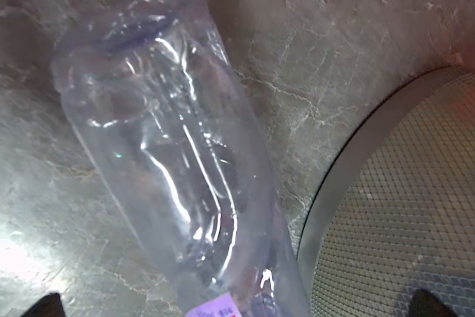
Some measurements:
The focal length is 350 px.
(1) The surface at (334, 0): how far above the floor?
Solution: Its height is 0.0 cm.
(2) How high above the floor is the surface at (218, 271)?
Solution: It's 5.3 cm up.
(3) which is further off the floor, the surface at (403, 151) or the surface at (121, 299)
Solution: It's the surface at (403, 151).
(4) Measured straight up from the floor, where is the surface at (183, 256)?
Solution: It's 5.0 cm up.
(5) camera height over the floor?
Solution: The camera is at 13.0 cm.
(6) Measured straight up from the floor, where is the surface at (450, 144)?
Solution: Its height is 4.5 cm.
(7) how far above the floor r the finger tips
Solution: I'd estimate 7.2 cm.
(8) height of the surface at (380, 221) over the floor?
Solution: Its height is 4.0 cm.
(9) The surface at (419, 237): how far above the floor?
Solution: Its height is 5.9 cm.
